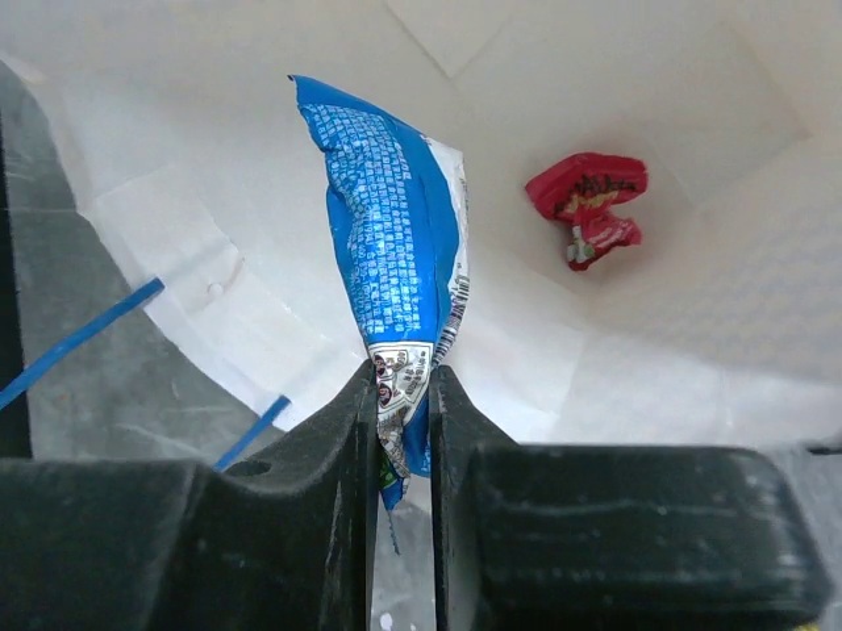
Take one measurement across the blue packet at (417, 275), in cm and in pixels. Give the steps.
Physical size ≈ 3.2 cm
Edges: (346, 291), (467, 265)
Apparent size = sqrt((467 - 346)^2 + (291 - 265)^2) = 124 px
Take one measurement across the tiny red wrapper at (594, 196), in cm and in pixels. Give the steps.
Physical size ≈ 7.1 cm
Edges: (574, 155), (619, 247)
Apparent size = sqrt((619 - 574)^2 + (247 - 155)^2) = 102 px
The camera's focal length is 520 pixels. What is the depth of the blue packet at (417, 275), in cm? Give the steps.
Distance = focal length * physical size / apparent size = 520 * 3.2 / 124 = 13.4 cm
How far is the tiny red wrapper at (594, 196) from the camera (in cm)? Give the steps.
Distance = focal length * physical size / apparent size = 520 * 7.1 / 102 = 36.2 cm
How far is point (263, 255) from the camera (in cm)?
27.7
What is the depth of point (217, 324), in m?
0.254
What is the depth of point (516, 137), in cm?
38.9
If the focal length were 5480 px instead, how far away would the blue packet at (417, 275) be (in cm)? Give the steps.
Distance = focal length * physical size / apparent size = 5480 * 3.2 / 124 = 141.4 cm
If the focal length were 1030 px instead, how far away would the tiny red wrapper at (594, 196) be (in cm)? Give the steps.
Distance = focal length * physical size / apparent size = 1030 * 7.1 / 102 = 71.7 cm
